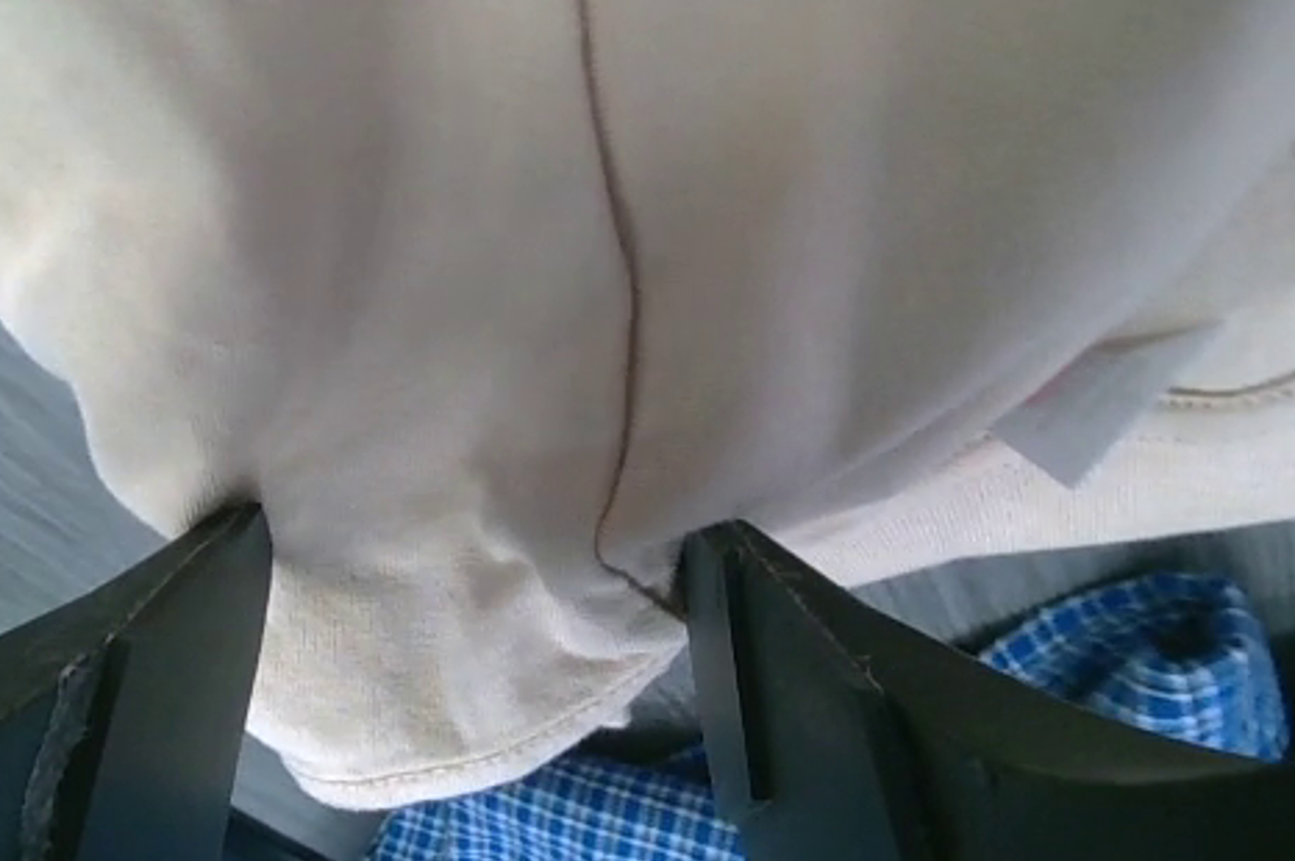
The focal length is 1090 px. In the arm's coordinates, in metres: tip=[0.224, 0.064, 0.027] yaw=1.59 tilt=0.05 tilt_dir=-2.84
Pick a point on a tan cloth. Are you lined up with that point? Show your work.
Tan cloth: at (526, 165)
Where the gripper would land: (475, 539)
Error right in the picture ≈ 0.005 m
Error up in the picture ≈ 0.057 m
Picture right, in the arm's axes = (cos(yaw), sin(yaw)) = (cos(1.59), sin(1.59)) = (-0.019, 1.000)
Picture up, in the arm's axes = (-sin(yaw), cos(yaw)) = (-1.000, -0.019)
Move = error right × picture right + error up × picture up = 0.005 × (-0.019, 1.000) + 0.057 × (-1.000, -0.019) = (-0.057, 0.004) m
Target = tip + move = (0.224, 0.064) + (-0.057, 0.004) = (0.167, 0.068) m
Length of the move = √((-0.057)² + 0.004²) = 0.057 m
Lined up (within 0.02 m)? 0.057 ≥ 0.02, so no
